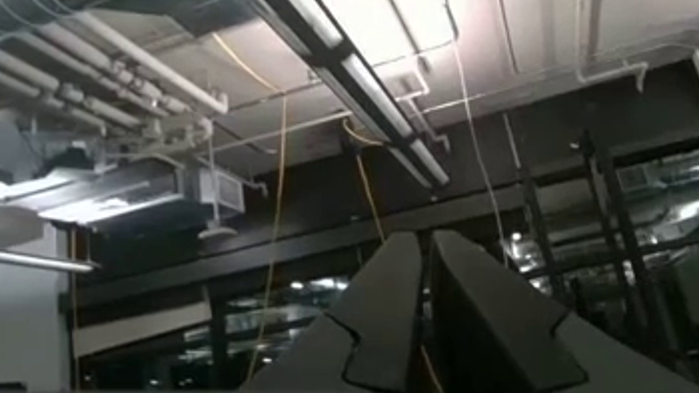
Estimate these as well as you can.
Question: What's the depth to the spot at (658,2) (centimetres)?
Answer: 350.7 centimetres

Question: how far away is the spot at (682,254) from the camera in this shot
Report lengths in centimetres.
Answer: 394.1 centimetres

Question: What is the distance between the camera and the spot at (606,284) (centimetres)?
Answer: 405.9 centimetres

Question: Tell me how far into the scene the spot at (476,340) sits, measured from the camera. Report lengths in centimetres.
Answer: 7.9 centimetres

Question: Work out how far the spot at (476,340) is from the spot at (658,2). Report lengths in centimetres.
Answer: 399.6 centimetres

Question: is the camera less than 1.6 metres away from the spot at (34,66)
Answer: no

